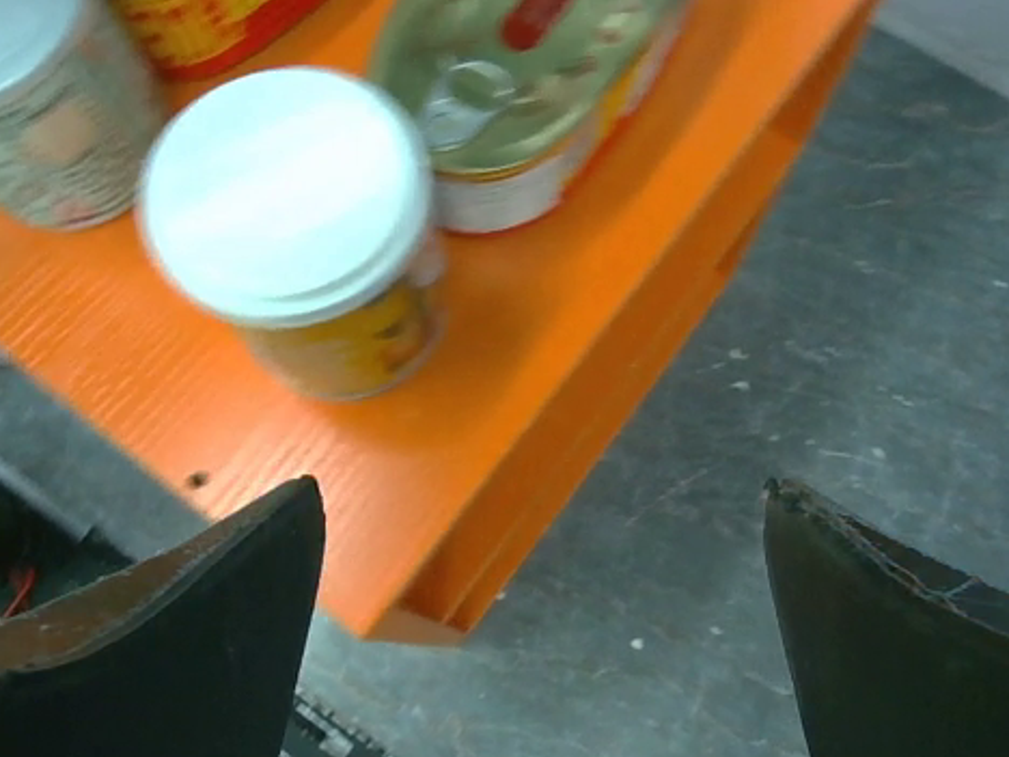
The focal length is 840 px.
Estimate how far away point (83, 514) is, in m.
0.586
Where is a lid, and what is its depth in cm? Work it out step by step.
Location: (285, 188)
Endpoints: (157, 262), (414, 134)
Size in the image = √((414 − 157)² + (262 − 134)²) = 287 px
Physical size ≈ 6.6 cm
Depth = focal length × physical size / size in the image = 840 × 6.6 / 287 = 19.3 cm
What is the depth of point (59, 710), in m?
0.069
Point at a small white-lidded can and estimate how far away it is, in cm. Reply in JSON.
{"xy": [3, 63], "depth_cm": 20.8}
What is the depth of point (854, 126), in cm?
69.1
